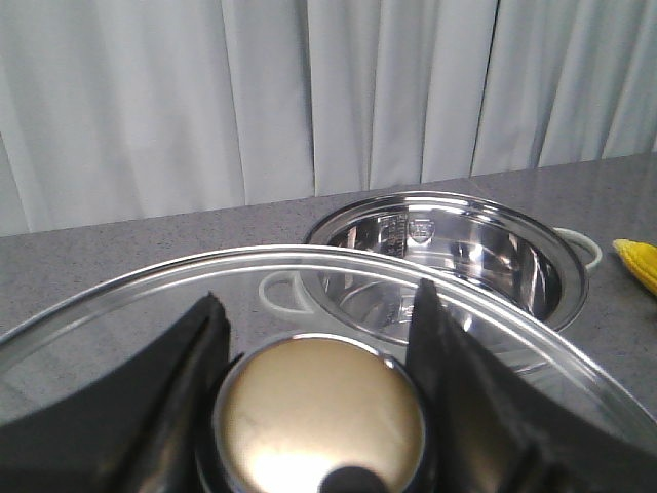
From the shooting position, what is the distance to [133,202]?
30.13 inches

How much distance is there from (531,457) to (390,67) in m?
0.734

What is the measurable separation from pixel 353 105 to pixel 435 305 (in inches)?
26.80

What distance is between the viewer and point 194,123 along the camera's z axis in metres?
0.724

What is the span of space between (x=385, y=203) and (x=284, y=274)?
30.4 centimetres

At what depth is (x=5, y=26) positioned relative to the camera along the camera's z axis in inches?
23.84

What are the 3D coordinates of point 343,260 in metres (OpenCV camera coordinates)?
(0.006, 0.016, 0.226)

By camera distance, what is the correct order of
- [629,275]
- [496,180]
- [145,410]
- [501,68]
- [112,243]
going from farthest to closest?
1. [496,180]
2. [501,68]
3. [112,243]
4. [629,275]
5. [145,410]

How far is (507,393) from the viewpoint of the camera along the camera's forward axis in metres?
0.081

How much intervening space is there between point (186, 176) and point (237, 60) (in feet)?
0.632

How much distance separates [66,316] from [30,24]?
58.3 cm

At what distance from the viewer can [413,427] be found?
9.1 cm

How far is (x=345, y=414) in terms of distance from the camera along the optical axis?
0.302 feet

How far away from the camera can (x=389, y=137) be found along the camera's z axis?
2.663 feet

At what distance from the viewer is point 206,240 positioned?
72.1cm

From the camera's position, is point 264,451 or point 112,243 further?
point 112,243

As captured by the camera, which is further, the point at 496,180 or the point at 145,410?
the point at 496,180

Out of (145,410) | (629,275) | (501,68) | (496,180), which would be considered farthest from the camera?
(496,180)

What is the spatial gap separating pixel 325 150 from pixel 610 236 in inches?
16.72

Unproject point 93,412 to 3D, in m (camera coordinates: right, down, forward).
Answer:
(-0.033, 0.027, 0.072)

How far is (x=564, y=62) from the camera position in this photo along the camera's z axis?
82.3 centimetres

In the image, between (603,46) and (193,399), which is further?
(603,46)

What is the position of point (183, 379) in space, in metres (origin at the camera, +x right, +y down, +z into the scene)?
(-0.025, 0.027, 0.088)
